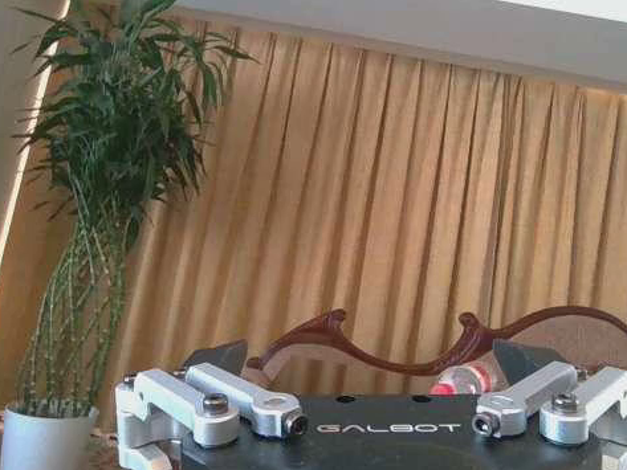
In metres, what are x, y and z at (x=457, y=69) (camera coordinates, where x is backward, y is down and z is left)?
(-2.898, -0.939, -0.818)

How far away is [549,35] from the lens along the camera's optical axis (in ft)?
7.565

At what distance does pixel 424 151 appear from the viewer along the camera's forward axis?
284.2 cm

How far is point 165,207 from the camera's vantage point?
110.99 inches

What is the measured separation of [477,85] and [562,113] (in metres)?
0.516

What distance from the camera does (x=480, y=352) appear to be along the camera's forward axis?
2088 mm

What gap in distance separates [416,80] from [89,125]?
1727 mm

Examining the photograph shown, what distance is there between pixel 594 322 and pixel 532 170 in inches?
38.62

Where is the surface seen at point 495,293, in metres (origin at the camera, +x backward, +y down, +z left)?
(-2.746, 0.313, -0.973)

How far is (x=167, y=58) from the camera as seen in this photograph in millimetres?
2685

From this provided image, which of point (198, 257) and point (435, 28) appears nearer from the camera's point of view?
point (435, 28)

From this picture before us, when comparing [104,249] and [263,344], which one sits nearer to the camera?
[104,249]

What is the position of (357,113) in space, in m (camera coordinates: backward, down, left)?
(-2.888, -0.678, -0.245)

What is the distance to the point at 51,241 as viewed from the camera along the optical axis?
2.915 meters

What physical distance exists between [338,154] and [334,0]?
0.797 metres

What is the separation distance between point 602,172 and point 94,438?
9.995 feet

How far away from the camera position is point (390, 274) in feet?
9.119

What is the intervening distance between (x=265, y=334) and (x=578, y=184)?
190.8cm

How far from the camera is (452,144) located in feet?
9.278

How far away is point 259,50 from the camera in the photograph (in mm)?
2931
